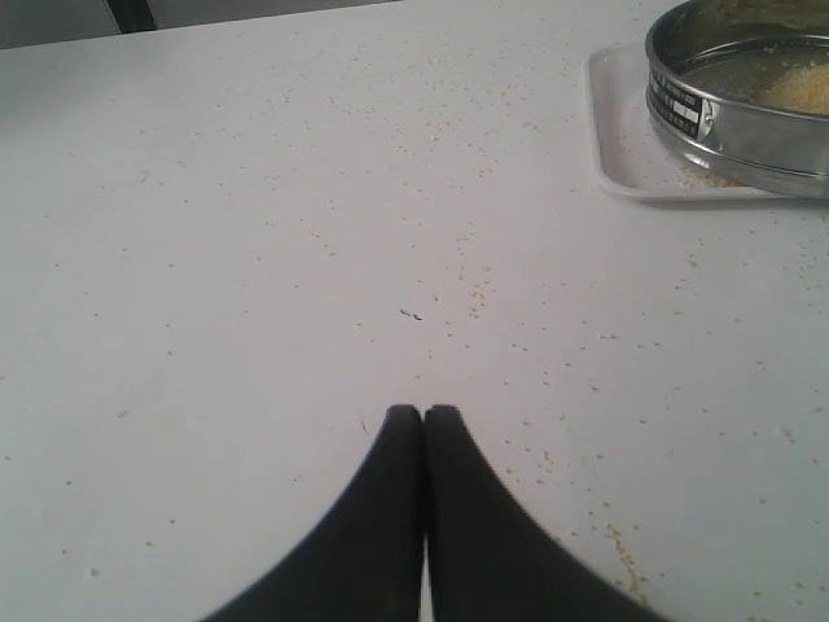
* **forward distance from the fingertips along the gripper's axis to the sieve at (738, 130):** 248 millimetres
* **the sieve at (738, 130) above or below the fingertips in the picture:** above
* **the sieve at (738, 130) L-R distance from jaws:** right by 172 millimetres
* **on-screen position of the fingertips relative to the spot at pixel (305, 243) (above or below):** below
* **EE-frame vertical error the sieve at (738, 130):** up by 27 millimetres
